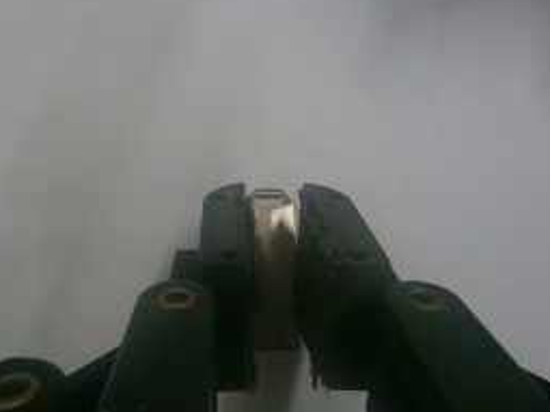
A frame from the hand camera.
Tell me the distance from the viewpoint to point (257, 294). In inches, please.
Roughly 3.6in
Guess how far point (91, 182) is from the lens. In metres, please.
Roughly 0.125m
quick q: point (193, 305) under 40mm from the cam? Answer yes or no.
No
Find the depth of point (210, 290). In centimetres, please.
Roughly 7.5cm
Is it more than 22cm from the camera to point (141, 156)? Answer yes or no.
No
